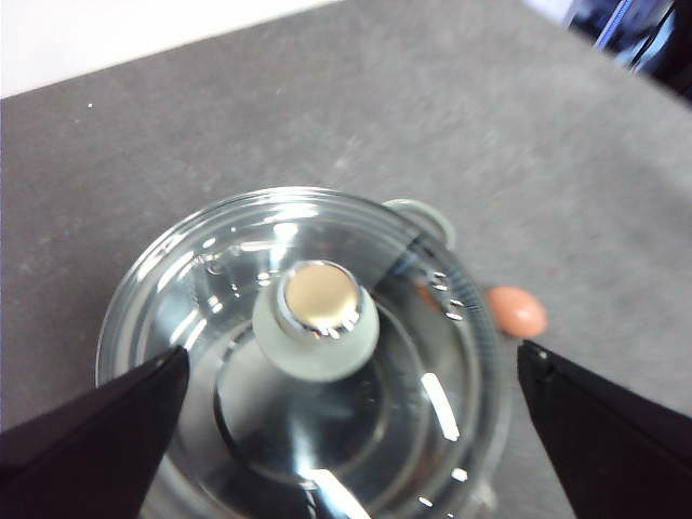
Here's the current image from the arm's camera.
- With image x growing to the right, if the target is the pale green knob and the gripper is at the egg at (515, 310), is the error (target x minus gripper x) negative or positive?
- Negative
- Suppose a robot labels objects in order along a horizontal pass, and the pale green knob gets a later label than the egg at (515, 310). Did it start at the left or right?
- Right
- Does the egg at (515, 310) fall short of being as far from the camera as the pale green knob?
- No
